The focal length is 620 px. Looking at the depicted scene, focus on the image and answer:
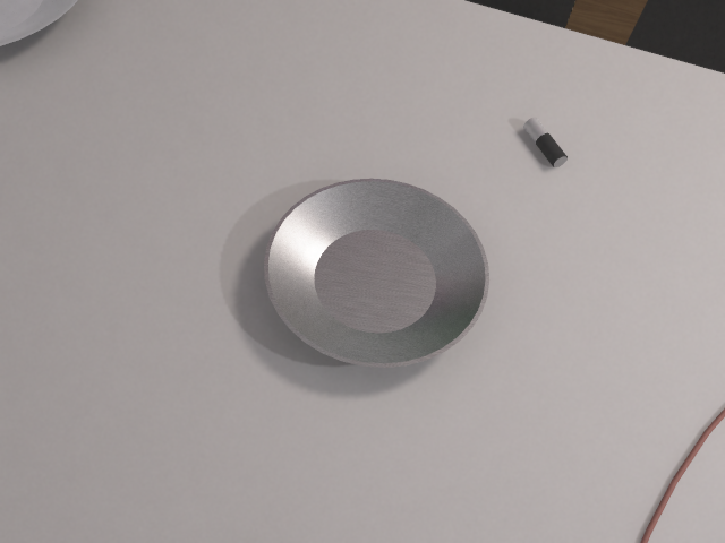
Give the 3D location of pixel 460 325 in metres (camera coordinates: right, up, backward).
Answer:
(0.067, -0.037, -0.424)

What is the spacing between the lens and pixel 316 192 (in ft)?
1.558

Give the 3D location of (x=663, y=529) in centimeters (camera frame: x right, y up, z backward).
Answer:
(18.4, -15.8, -37.9)

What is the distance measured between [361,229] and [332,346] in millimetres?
113

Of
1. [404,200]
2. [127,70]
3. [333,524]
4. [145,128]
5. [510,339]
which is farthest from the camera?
[127,70]

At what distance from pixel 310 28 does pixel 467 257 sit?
312 millimetres

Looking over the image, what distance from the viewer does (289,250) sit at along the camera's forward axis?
0.454 meters

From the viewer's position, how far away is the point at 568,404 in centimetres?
42.0

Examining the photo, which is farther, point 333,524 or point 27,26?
point 27,26

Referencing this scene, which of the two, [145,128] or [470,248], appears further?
[145,128]

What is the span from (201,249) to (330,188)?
0.109 meters

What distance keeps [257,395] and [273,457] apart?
0.141 ft

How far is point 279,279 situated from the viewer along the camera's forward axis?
1.429 ft

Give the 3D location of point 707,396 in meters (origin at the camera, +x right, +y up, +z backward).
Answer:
(0.239, -0.087, -0.430)

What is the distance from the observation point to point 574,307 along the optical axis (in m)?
0.462

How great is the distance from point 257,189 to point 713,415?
373mm

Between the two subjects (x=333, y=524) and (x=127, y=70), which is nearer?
(x=333, y=524)

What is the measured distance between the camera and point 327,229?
0.476 metres

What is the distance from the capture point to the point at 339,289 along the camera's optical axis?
0.453 metres

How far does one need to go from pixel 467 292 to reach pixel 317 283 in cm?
10.9

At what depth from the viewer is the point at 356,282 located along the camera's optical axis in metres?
0.457

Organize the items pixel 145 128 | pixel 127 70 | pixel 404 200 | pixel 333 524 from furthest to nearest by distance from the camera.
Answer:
pixel 127 70, pixel 145 128, pixel 404 200, pixel 333 524

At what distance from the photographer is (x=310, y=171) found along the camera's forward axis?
0.518 metres
